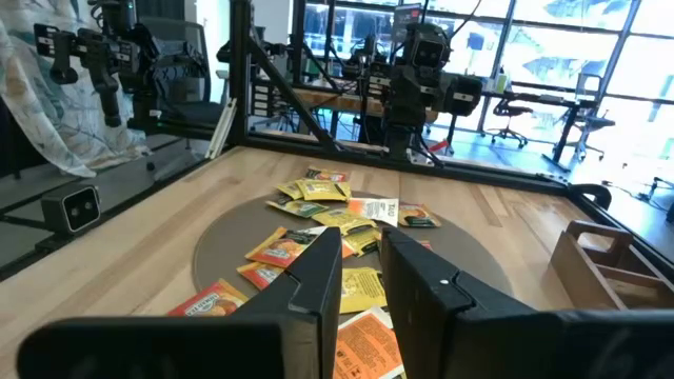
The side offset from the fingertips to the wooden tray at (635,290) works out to 12.4 in to the right.
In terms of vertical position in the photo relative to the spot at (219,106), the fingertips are further down.
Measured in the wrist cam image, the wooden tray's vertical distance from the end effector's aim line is 6.9 in down.
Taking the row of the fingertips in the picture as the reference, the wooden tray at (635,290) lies below it.
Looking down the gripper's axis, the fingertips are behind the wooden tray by 8.2 in.
